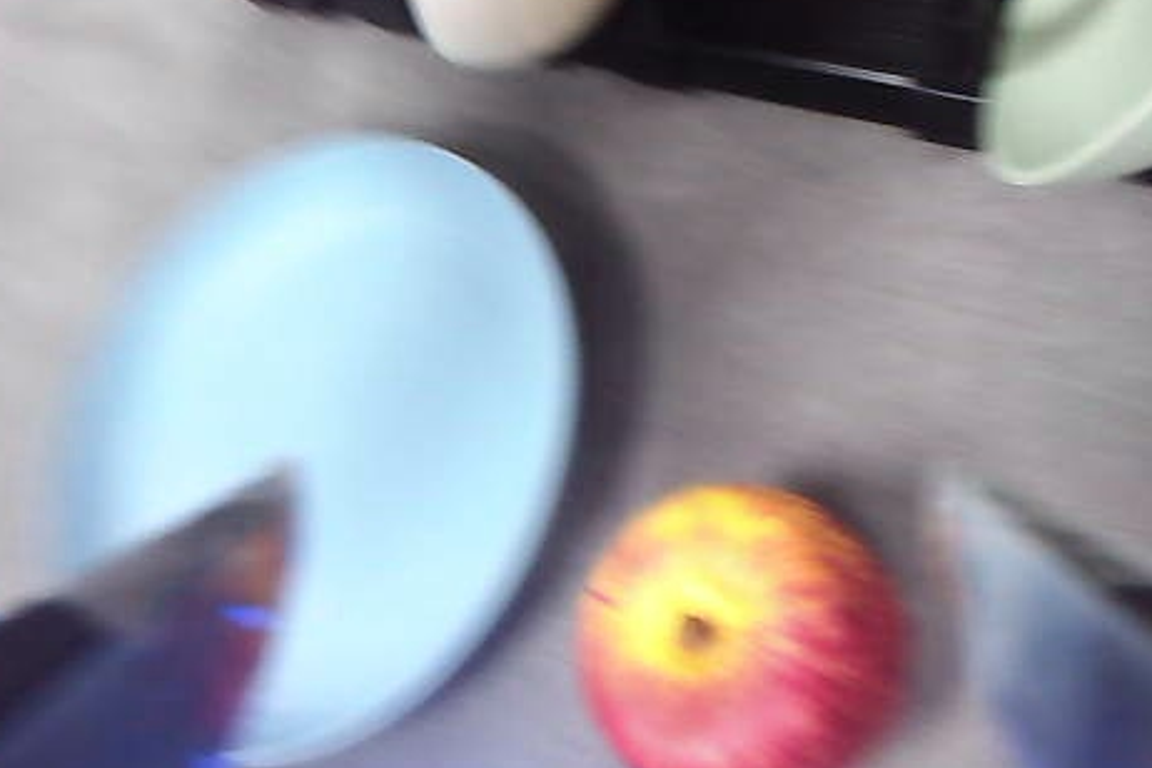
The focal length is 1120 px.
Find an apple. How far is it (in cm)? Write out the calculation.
Position in the image: (741, 647)
Edges: (577, 647), (916, 647)
Size in pixels = 916 - 577 = 339 px
Physical size ~ 7.7 cm
Distance from the camera = focal length * physical size / size in pixels = 1120 * 7.7 / 339 = 25.4 cm
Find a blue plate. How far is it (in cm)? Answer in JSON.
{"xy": [315, 432], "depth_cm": 37.8}
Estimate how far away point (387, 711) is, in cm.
31.1
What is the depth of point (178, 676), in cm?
9.8
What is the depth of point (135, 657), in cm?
9.1
